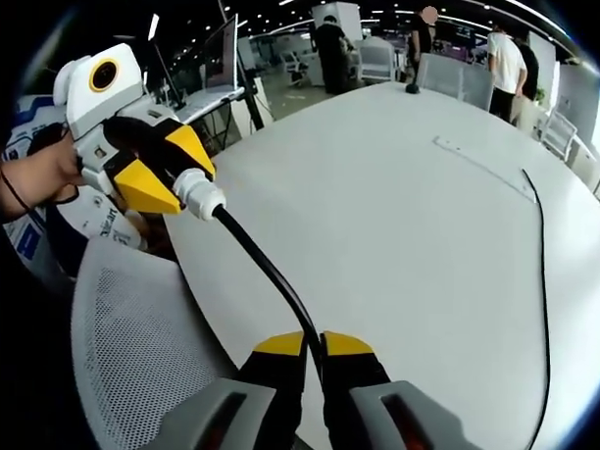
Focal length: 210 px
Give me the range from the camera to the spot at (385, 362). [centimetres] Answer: About 16.7 cm.
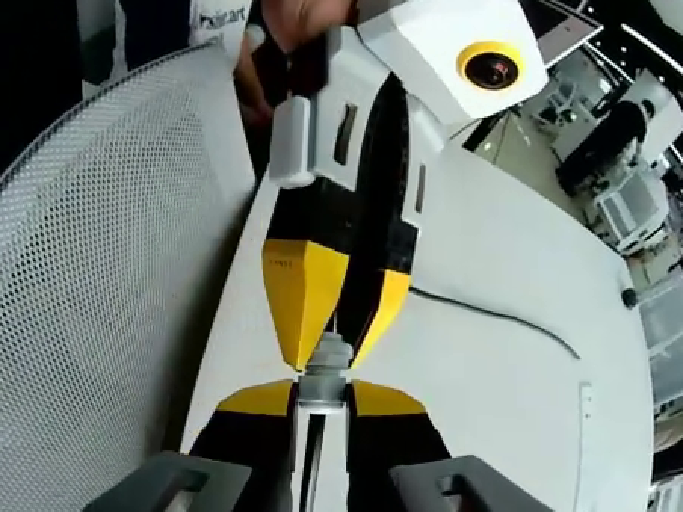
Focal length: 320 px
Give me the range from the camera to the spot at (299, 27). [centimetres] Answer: About 12.0 cm.
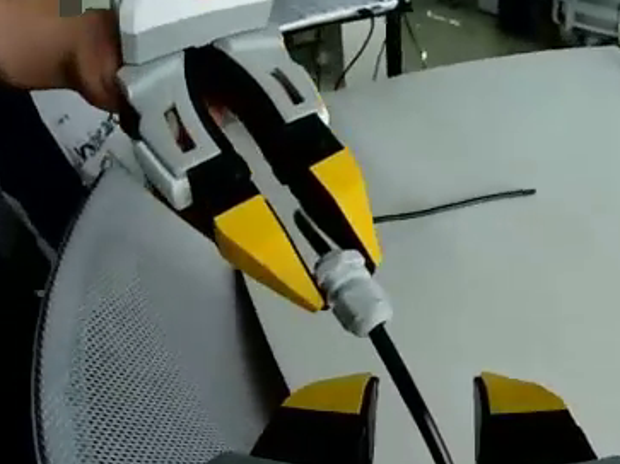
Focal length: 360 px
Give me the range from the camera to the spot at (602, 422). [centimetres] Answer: About 19.0 cm.
